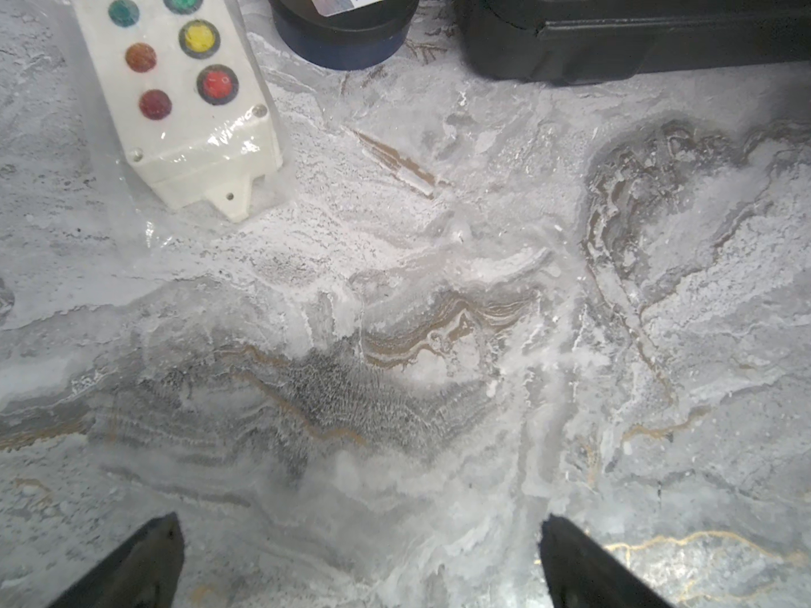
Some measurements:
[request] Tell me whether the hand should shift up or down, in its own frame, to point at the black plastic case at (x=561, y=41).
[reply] up
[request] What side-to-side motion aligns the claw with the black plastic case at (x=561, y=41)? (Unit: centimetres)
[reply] right 9.2 centimetres
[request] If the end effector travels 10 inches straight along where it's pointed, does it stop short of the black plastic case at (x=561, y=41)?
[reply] no
